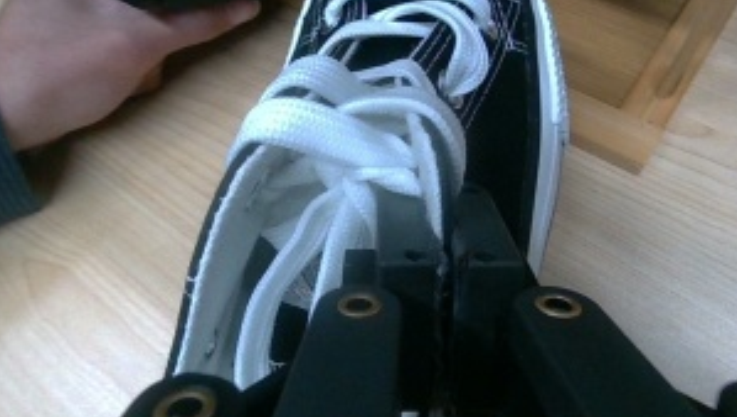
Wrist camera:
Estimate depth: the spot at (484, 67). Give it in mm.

137

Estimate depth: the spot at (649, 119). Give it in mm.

230

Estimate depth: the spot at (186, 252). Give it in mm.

248

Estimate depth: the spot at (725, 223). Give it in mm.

214

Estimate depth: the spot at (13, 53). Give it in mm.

225

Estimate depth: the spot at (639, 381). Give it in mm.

59

